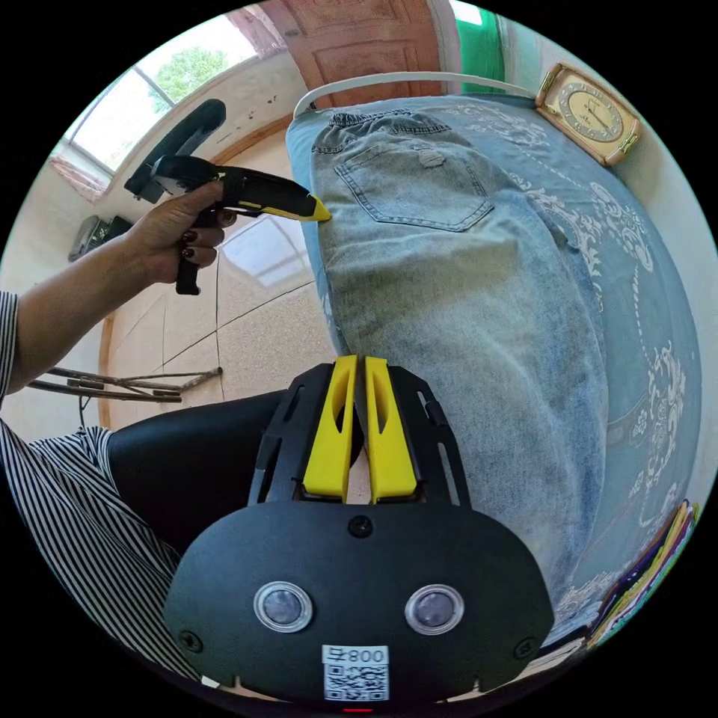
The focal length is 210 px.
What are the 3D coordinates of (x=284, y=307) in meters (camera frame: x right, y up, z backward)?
(-0.354, 0.274, -0.962)

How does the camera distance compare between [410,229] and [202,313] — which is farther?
[202,313]

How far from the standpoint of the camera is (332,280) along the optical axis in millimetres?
218

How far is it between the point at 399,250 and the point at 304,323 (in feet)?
2.44

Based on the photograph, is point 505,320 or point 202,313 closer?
point 505,320

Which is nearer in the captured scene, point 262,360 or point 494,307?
point 494,307

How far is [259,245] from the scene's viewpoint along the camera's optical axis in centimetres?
109.0

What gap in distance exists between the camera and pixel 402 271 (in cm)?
21.3

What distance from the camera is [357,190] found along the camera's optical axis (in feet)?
0.82

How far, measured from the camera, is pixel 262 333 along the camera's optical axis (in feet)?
3.20

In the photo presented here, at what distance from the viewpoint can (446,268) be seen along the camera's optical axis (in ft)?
0.69

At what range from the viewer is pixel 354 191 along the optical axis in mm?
249

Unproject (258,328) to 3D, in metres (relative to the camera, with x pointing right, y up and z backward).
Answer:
(-0.501, 0.176, -0.984)

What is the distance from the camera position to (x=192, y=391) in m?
1.05

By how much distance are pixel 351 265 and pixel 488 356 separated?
17.6cm

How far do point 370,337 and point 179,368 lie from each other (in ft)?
4.86

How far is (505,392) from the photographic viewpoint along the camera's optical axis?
0.18 metres

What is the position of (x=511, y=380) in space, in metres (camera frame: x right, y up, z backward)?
(0.160, -0.017, -0.186)

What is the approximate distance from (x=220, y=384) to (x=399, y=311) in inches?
44.70

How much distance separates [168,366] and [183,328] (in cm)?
29.4

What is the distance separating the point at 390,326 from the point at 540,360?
177mm
